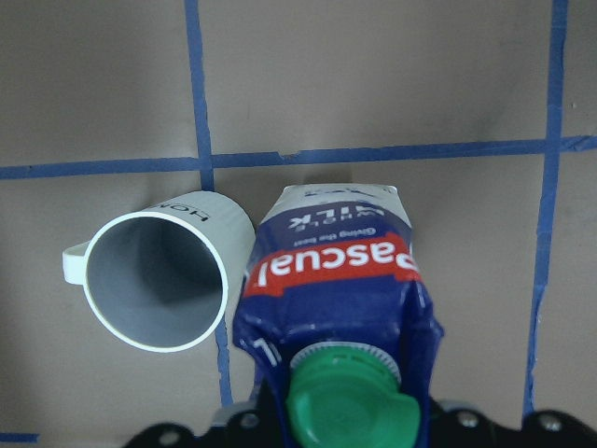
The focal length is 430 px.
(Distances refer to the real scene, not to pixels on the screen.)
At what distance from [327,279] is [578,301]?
280mm

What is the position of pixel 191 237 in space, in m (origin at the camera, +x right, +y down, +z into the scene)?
(-0.083, 0.010, 0.332)

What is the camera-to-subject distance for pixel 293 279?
12.8 centimetres

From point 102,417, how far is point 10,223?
182 millimetres

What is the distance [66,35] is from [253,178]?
0.165m

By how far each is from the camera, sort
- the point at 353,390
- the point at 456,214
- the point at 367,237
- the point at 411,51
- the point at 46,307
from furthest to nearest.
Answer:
the point at 46,307 → the point at 456,214 → the point at 411,51 → the point at 367,237 → the point at 353,390

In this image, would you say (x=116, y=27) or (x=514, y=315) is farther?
(x=514, y=315)

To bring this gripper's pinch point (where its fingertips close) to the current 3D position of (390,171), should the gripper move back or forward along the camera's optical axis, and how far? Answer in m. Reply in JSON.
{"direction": "forward", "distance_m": 0.149}

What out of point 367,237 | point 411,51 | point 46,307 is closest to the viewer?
point 367,237

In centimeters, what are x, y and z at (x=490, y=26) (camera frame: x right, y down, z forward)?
(12.4, -12.9, 28.3)

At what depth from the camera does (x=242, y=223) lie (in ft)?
0.992

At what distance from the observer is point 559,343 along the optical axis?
0.329m

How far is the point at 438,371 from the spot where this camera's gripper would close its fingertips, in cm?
21.4

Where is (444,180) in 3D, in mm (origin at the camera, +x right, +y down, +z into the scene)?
(102, -31, 308)

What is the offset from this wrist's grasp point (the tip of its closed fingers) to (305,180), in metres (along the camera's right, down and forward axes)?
(-0.008, -0.089, 0.156)

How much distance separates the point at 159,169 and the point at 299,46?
135 mm

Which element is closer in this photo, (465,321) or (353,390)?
(353,390)

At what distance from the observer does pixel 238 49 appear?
0.980 ft

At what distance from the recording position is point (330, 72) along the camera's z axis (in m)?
0.297

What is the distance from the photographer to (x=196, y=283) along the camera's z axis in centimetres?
33.8

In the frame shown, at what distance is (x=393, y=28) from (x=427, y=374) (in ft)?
0.793

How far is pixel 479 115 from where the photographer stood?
0.296m

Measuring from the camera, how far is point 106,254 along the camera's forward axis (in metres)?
0.260

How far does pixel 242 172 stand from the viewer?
318 mm

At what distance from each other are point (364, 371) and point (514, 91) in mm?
254

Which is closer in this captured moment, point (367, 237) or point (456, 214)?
point (367, 237)

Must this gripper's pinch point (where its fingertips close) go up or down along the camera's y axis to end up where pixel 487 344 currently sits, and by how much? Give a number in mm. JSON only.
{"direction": "down", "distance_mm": 35}
